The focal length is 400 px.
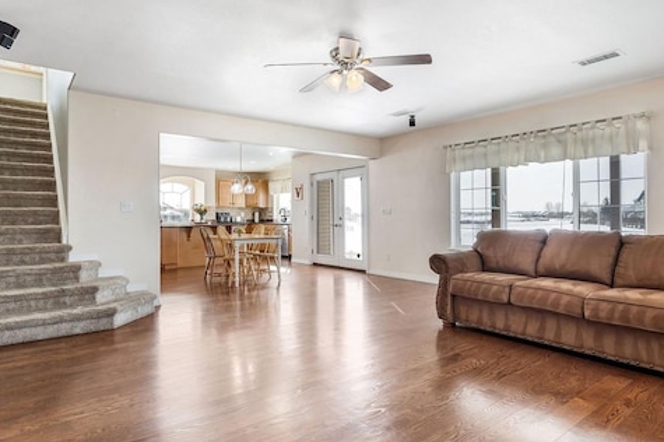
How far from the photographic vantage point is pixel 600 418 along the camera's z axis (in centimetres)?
209

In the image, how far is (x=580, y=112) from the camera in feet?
15.6

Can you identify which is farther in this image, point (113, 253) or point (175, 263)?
point (175, 263)

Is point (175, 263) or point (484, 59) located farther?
point (175, 263)

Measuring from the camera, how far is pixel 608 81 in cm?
426

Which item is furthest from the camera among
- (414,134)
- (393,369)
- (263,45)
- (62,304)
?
(414,134)

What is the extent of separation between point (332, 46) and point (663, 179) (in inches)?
145

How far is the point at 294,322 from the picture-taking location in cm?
404

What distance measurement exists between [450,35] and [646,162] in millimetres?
2824

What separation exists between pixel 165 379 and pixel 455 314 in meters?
2.55

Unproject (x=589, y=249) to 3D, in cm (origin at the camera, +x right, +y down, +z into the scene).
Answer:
(222, 25, 344)

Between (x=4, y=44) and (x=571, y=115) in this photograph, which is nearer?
(x=4, y=44)

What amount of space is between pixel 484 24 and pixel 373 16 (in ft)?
2.78

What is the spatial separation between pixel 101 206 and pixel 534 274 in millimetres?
4665

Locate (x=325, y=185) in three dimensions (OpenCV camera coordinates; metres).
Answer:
(-0.15, -0.78, 8.83)

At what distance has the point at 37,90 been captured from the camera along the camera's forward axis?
739cm

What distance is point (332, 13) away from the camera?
9.07 feet

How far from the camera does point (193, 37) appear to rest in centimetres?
316

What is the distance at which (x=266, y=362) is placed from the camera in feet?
9.58

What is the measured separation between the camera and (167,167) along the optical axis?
1036 centimetres

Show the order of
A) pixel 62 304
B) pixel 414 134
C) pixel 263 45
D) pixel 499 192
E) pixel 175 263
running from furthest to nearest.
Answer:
pixel 175 263 > pixel 414 134 > pixel 499 192 > pixel 62 304 > pixel 263 45

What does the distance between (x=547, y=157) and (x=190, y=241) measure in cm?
705

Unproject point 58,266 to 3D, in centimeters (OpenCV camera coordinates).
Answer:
(-276, 46, 410)
